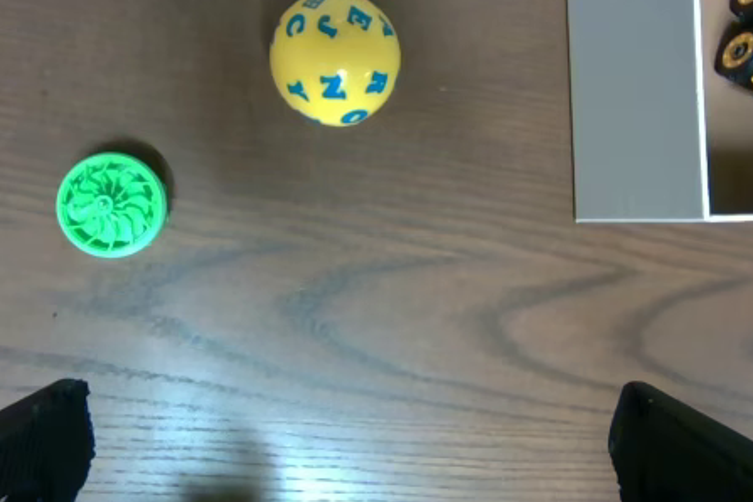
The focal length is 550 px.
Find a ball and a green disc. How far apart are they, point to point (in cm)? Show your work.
Ball: at (334, 49), depth ≈ 24.7 cm
Green disc: at (110, 199), depth ≈ 26.6 cm
Gap across the image ≈ 12.8 cm
Depth gap = 26.6 - 24.7 = 1.9 cm
Distance = √(gap across the image² + depth gap²) = √(12.8² + 1.9²) = 12.9 cm
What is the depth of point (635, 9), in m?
0.27
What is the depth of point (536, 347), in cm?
33.1
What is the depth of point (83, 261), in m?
0.29
